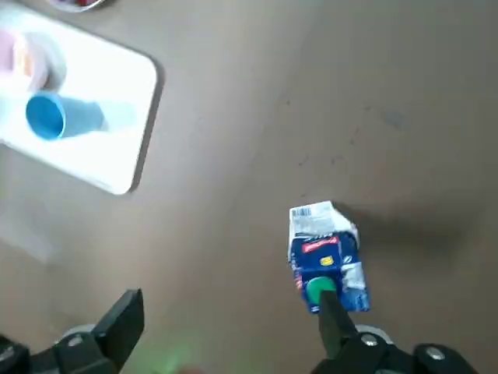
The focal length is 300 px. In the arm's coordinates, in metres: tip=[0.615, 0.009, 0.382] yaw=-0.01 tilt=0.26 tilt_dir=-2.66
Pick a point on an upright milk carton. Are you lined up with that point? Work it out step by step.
Upright milk carton: at (325, 256)
Going straight down, the gripper lands at: (296, 168)
Error right in the image: about 0.051 m
Error up in the image: about -0.075 m
Image right, in the arm's axes = (cos(yaw), sin(yaw)) = (cos(-0.01), sin(-0.01)) = (1.000, -0.010)
Image up, in the arm's axes = (-sin(yaw), cos(yaw)) = (0.010, 1.000)
Move = error right * image right + error up * image up = 0.051 * (1.000, -0.010) + (-0.075) * (0.010, 1.000) = (0.050, -0.076) m
Goal = tip + move = (0.615, 0.009) + (0.050, -0.076) = (0.665, -0.067) m
Distance to move = sqrt(0.050^2 + (-0.076)^2) = 0.091 m
Lined up (within 0.02 m)? 0.091 >= 0.02, so no
